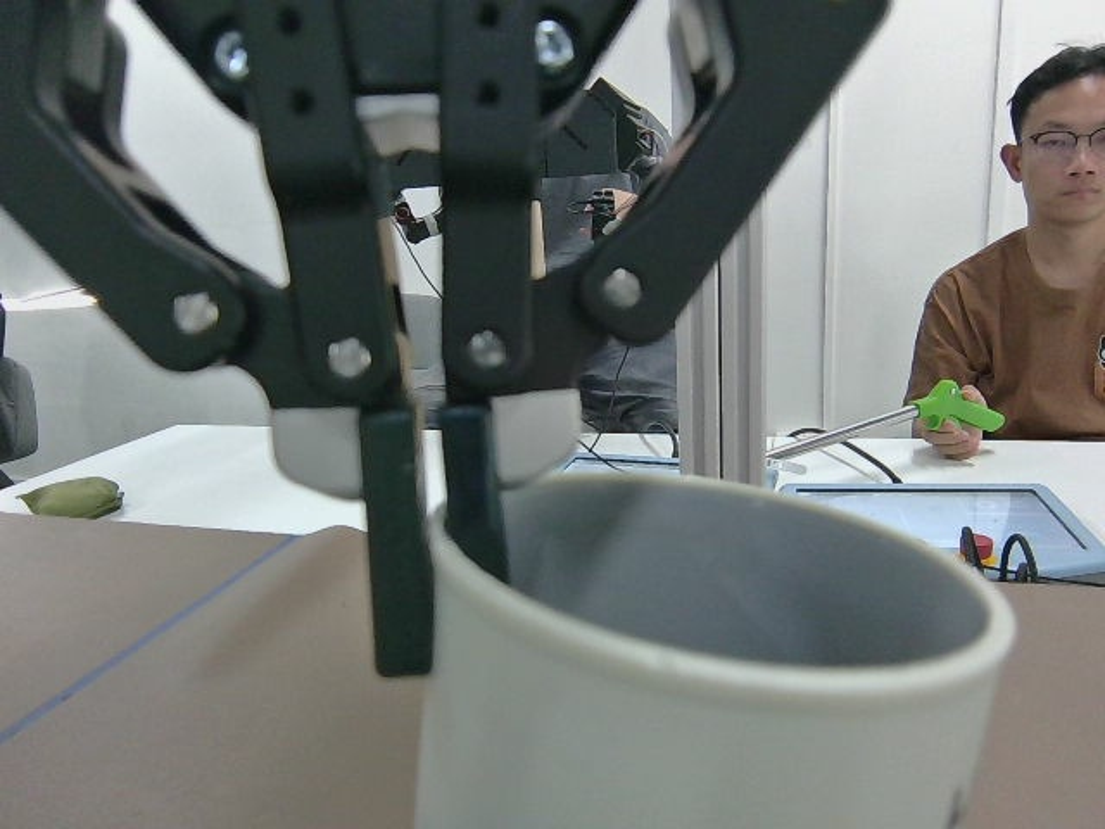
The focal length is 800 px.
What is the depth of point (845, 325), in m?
2.382
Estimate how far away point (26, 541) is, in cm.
77.9
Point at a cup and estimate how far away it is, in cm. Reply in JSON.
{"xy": [612, 683], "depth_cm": 8.6}
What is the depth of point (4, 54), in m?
0.098
